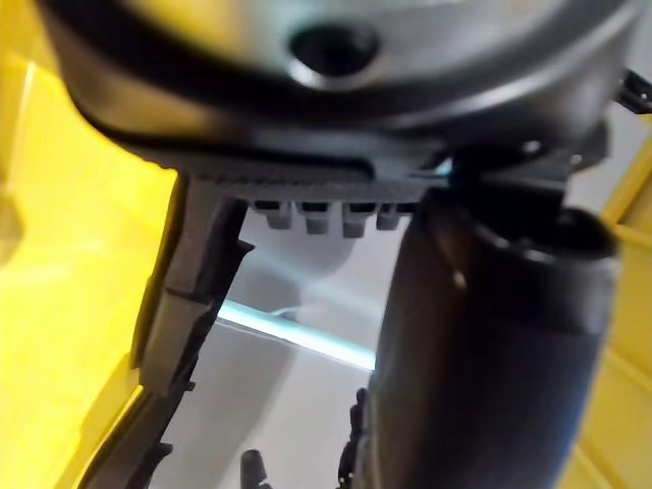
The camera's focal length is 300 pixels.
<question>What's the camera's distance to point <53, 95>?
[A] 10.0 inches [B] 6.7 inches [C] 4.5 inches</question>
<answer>[C] 4.5 inches</answer>
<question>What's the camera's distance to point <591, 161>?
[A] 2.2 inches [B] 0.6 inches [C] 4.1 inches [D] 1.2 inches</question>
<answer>[A] 2.2 inches</answer>
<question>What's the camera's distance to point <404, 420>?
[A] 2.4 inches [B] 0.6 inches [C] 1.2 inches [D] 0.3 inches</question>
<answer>[A] 2.4 inches</answer>
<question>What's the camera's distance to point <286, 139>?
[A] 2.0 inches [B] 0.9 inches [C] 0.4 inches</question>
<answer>[A] 2.0 inches</answer>
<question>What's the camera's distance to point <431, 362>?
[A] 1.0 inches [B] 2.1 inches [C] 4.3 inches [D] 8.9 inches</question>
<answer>[B] 2.1 inches</answer>
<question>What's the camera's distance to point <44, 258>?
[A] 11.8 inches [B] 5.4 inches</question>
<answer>[B] 5.4 inches</answer>
